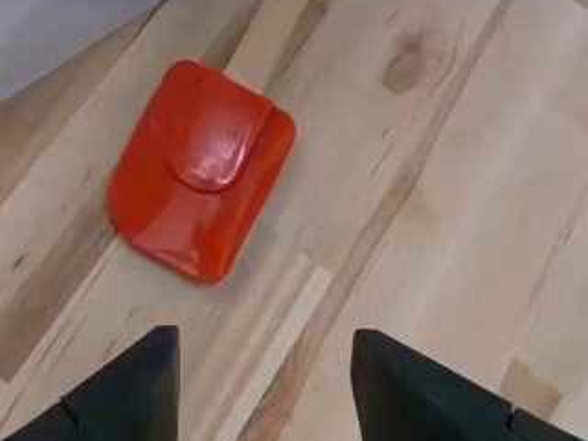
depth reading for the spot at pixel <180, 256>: 0.238m
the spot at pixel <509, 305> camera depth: 0.299m
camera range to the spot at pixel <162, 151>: 0.243m
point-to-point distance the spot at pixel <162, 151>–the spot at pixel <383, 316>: 0.122m
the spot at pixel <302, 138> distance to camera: 0.280m
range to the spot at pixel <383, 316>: 0.274m
